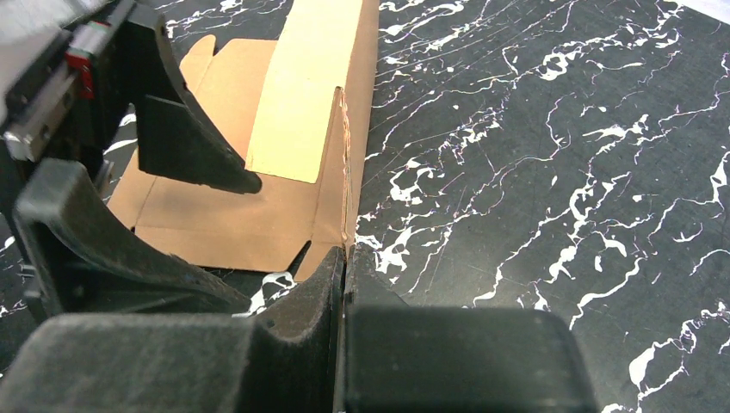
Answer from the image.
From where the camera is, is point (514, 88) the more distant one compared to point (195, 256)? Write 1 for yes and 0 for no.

1

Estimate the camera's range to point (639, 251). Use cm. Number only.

25.2

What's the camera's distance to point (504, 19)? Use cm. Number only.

38.6

